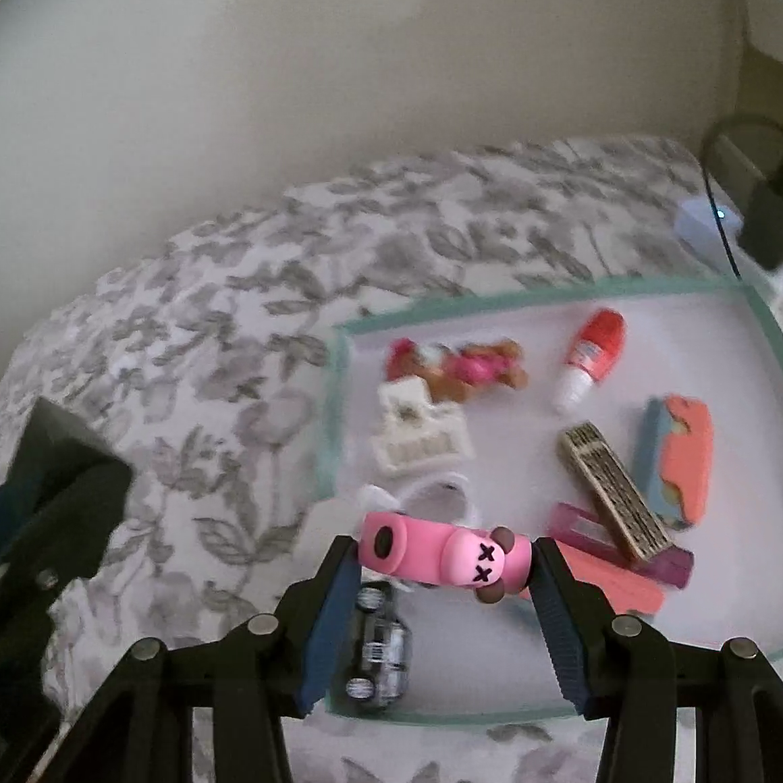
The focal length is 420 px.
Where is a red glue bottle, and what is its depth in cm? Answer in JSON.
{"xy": [595, 352], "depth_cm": 22.7}
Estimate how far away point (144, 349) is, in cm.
36.0
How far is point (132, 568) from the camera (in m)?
0.25
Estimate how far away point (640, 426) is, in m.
0.22
